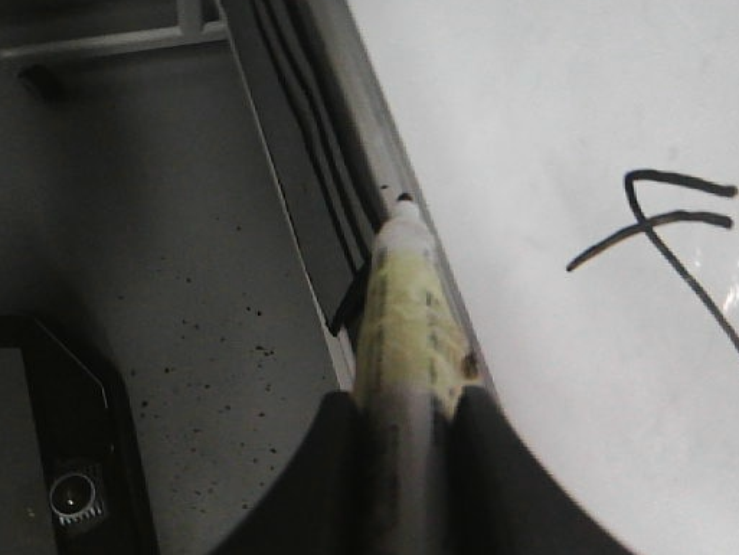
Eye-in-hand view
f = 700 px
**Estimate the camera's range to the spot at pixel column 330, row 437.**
9.7 centimeters.

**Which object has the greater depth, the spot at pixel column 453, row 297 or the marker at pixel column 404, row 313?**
The spot at pixel column 453, row 297.

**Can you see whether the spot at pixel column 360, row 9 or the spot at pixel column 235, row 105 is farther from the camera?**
The spot at pixel column 235, row 105.

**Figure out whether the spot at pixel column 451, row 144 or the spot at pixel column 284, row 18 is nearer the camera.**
The spot at pixel column 451, row 144.

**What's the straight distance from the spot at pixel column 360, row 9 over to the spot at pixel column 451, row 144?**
8.3 centimeters.

